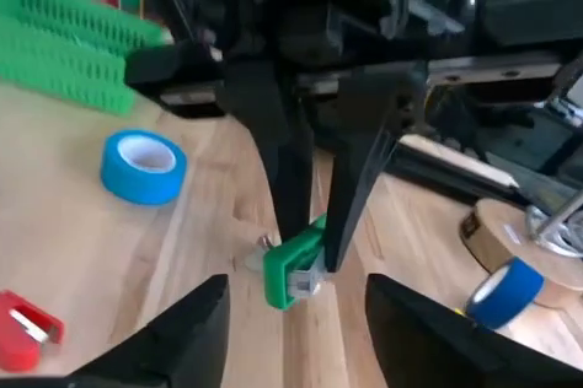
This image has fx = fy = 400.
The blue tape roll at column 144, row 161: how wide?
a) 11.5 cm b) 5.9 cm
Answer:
b
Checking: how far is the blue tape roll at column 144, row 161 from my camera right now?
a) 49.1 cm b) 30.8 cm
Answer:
b
